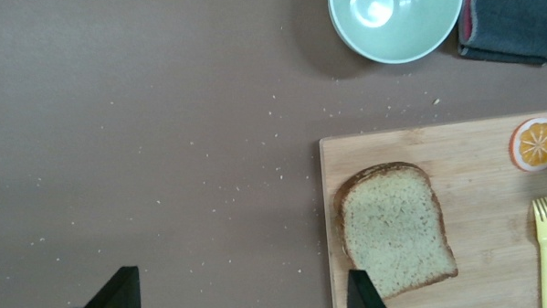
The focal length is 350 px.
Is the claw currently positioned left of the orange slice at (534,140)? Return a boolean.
True
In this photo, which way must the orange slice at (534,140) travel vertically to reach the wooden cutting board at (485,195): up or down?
Down.
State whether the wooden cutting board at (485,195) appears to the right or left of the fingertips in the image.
Right.
